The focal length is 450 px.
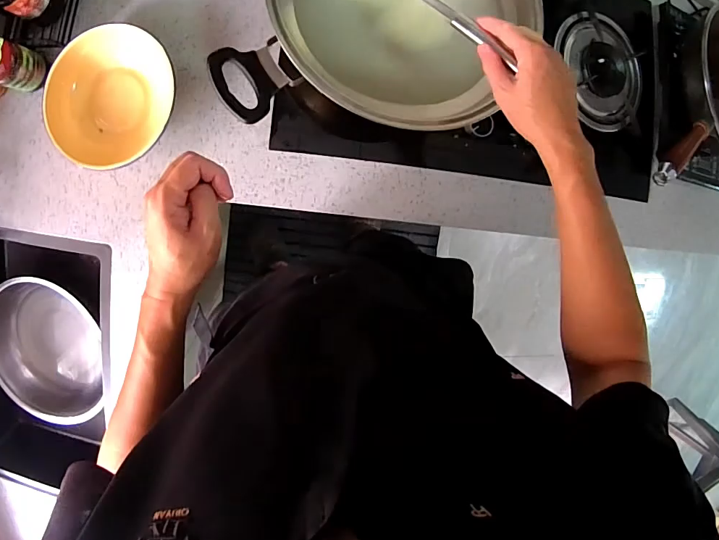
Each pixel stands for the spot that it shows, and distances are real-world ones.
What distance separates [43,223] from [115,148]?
0.185m

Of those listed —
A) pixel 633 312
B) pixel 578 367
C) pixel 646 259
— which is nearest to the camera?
pixel 633 312

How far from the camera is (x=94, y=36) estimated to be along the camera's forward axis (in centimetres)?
51.2

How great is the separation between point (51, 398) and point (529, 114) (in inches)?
41.73

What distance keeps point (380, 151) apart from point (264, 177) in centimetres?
30.3

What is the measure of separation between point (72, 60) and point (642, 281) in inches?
175.40

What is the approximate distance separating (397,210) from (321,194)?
0.120 meters

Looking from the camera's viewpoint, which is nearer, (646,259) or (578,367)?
(578,367)

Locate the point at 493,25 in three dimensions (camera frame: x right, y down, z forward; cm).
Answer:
(14.4, -24.4, 39.5)

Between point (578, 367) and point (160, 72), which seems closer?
point (578, 367)

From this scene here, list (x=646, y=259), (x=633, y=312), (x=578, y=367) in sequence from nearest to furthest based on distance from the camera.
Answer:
(x=633, y=312)
(x=578, y=367)
(x=646, y=259)

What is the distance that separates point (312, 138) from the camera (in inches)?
31.12

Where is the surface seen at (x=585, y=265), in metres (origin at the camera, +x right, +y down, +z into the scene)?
(0.212, 0.001, 0.380)

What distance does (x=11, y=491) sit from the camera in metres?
0.730

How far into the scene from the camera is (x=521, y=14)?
512 mm

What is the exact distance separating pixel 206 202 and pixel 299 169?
29.5 centimetres

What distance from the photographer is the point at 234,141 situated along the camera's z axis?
0.616 m

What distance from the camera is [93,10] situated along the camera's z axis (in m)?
0.529

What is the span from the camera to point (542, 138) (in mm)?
377

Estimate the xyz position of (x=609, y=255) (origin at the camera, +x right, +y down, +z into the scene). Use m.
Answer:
(0.235, -0.007, 0.372)

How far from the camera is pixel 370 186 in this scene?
0.664 meters

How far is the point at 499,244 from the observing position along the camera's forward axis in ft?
5.262
